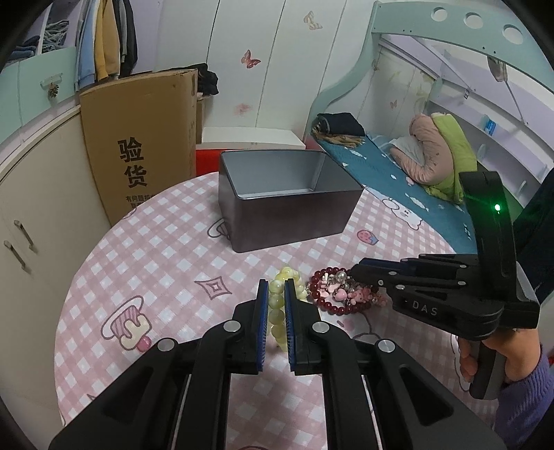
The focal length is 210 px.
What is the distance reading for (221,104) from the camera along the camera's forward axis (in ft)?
4.03

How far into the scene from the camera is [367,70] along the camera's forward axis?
1.17 meters

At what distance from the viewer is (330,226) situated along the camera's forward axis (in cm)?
24.6

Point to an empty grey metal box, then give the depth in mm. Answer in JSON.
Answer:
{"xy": [284, 204], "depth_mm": 191}

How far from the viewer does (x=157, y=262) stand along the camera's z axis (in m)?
0.19

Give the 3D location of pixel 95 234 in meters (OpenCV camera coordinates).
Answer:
(-0.825, 0.011, 0.705)

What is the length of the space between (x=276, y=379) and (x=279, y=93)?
1.56 metres

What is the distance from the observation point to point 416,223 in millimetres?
325

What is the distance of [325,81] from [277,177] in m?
1.43

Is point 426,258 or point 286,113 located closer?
point 426,258

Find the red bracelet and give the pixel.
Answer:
(332,293)

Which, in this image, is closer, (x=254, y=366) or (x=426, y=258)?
(x=254, y=366)

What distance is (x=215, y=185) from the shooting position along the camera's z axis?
0.29m

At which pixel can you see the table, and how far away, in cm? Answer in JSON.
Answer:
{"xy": [145, 262], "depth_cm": 18.5}

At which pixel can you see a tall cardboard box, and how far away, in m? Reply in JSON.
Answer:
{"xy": [138, 145], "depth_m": 0.631}

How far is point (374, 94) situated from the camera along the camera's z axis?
4.418ft

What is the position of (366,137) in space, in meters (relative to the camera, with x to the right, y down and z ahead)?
(0.770, -0.832, 1.638)

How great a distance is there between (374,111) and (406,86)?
436 mm

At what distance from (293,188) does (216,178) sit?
0.12 meters

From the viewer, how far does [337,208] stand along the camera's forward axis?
22.6cm

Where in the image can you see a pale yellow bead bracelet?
(277, 305)

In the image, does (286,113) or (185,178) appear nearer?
(185,178)

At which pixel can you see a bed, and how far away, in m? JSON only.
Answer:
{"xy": [398, 172], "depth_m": 1.264}
